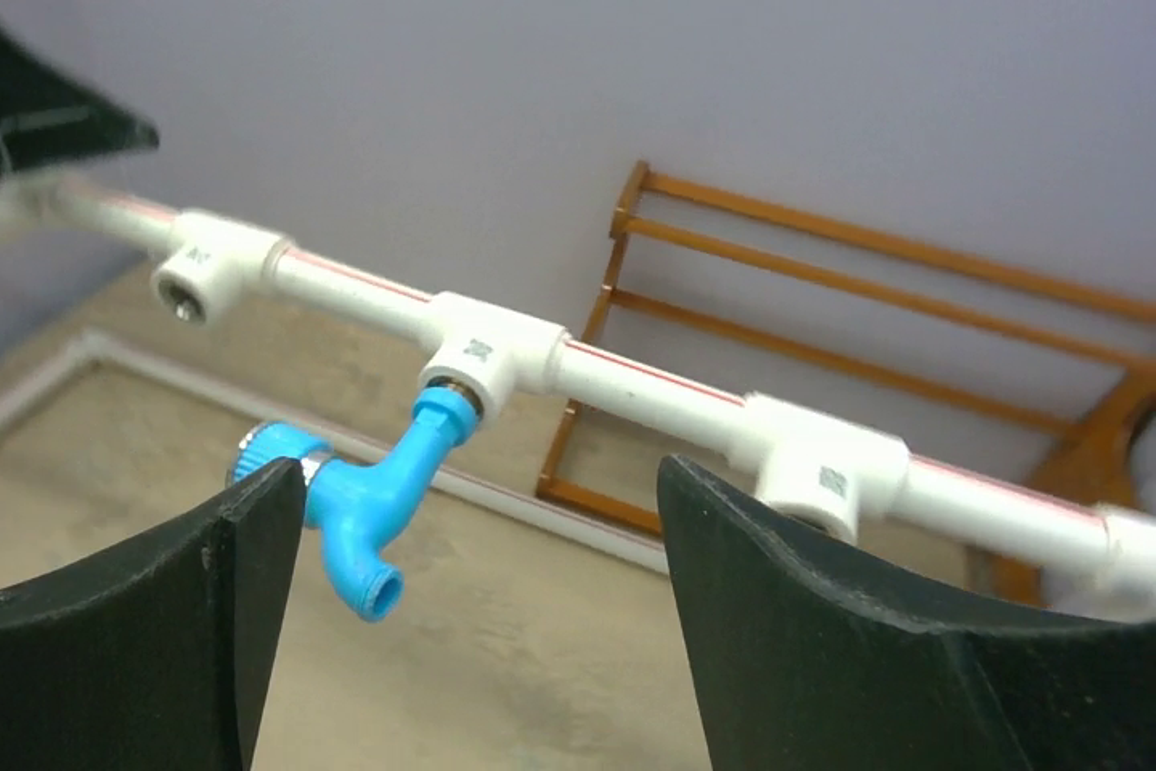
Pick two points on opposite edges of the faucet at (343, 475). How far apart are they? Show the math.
Real span ~ 6.8 cm
Edge pixels: (250, 434), (416, 507)
Apparent span = sqrt((416 - 250)**2 + (507 - 434)**2) = 181 px
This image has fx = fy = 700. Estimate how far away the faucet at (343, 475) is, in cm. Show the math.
Distance = focal length * real span / apparent span = 700 * 6.8 / 181 = 26.3 cm
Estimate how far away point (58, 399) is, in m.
0.791
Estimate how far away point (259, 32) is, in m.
0.728
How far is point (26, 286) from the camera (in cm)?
87.2
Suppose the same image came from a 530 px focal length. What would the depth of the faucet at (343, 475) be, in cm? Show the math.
Distance = focal length * real span / apparent span = 530 * 6.8 / 181 = 19.9 cm
